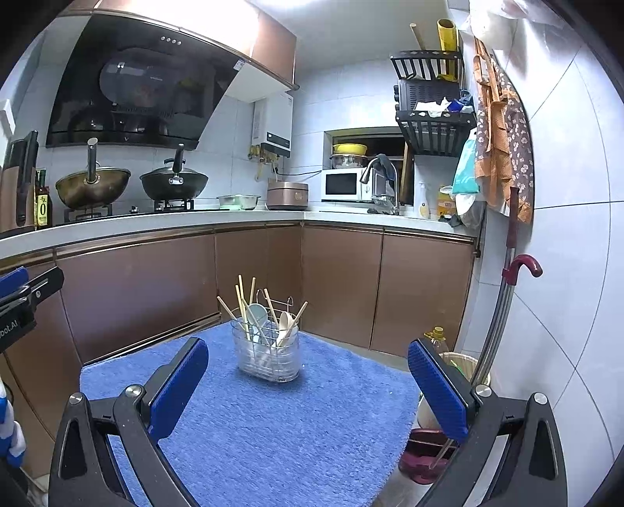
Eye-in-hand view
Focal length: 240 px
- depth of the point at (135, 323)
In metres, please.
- Around 0.574m.
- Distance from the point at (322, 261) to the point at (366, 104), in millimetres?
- They're about 1296mm apart.
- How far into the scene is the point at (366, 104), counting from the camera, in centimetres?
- Its depth is about 147.9cm.
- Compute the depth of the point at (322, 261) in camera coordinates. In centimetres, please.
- Estimated at 130.3cm.
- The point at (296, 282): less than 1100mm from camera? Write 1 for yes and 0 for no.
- 0
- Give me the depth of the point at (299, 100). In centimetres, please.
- Around 172.7cm.
